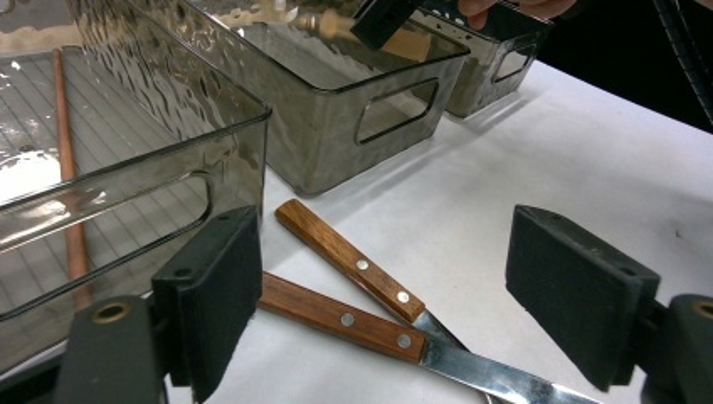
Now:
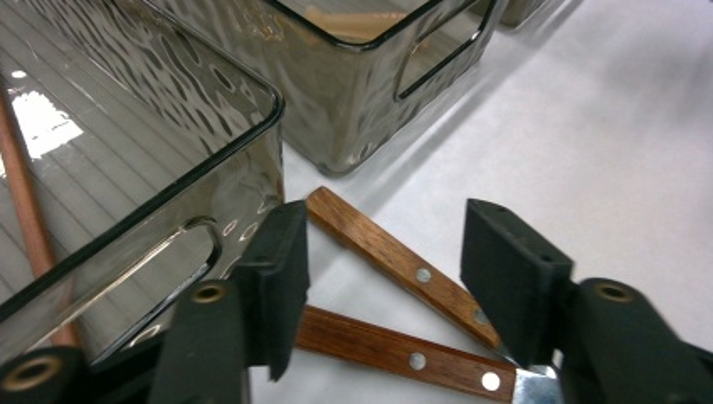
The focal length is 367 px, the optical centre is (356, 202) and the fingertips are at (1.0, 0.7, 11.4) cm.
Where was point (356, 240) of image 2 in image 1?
[314, 236]
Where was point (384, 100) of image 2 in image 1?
[346, 140]
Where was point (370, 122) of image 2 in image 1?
[335, 154]
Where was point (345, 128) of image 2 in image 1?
[316, 155]
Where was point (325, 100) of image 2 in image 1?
[302, 131]
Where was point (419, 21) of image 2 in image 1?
[372, 86]
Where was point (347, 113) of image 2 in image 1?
[316, 142]
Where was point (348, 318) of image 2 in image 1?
[299, 285]
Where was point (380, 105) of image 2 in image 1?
[343, 143]
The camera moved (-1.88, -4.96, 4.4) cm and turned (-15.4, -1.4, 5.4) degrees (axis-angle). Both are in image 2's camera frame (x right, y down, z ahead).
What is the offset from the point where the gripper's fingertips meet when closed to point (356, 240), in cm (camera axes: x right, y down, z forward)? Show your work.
Same point in image 1: (314, 236)
Lens distortion: small
Without the rotation = (314, 236) rotated by (15.4, 1.4, -5.4) degrees = (321, 140)
Parallax in y = 140 − 240 = -100 px
Pixels from centre = 140 − 202 = -62 px
Depth = (focal length × move down − pixels from centre × move ahead) / parallax = (367 × (-4.96) − (-62) × 4.4) / (-100) = (-1820.32 − (-272.8)) / (-100) = -1547.52 / (-100) = 15.5 cm
Right of the camera = (x − centre x) × depth / focal length = (356 − 356) × 15.5 / 367 = 0.0 cm
Down from the camera = (y − centre y) × depth / focal length = (240 − 202) × 15.5 / 367 = 1.6 cm
Offset = (right, down, depth) − fingertips = (0.0, 1.6, 15.5) − (1.0, 0.7, 11.4) = (-1.0, 0.9, 4.1) cm
Between the fingers? no
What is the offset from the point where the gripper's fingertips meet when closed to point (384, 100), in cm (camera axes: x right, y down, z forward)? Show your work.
Same point in image 1: (346, 140)
Lens distortion: small
Without the rotation = (346, 140) rotated by (15.4, 1.4, -5.4) degrees = (343, 32)
Parallax in y = 32 − 100 = -68 px
Pixels from centre = 32 − 202 = -170 px
Depth = (focal length × move down − pixels from centre × move ahead) / parallax = (367 × (-4.96) − (-170) × 4.4) / (-68) = (-1820.32 − (-748)) / (-68) = -1072.32 / (-68) = 15.8 cm
Right of the camera = (x − centre x) × depth / focal length = (384 − 356) × 15.8 / 367 = 1.2 cm
Down from the camera = (y − centre y) × depth / focal length = (100 − 202) × 15.8 / 367 = -4.4 cm
Offset = (right, down, depth) − fingertips = (1.2, -4.4, 15.8) − (1.0, 0.7, 11.4) = (0.2, -5.1, 4.4) cm
Between the fingers? no
